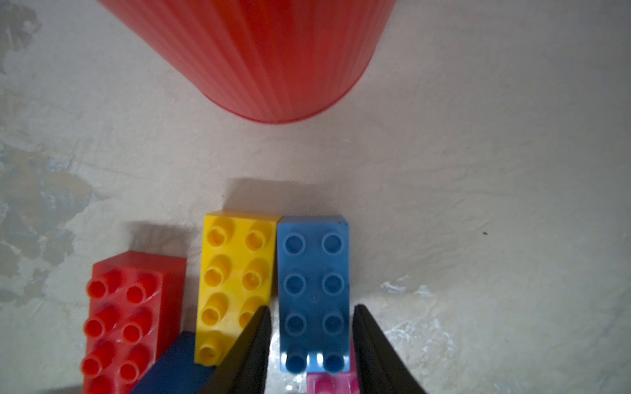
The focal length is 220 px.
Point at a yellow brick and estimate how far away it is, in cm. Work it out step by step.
Pixel: (240, 234)
Edge pixels: (199, 286), (270, 294)
Span in the image = √((270 − 199)² + (294 − 286)²) = 71 px
Real span ≈ 3.2 cm
Depth = focal length × real span / span in the image = 220 × 3.2 / 71 = 9.9 cm
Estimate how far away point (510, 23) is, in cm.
11.4
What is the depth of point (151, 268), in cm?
10.2
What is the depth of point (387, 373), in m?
0.061
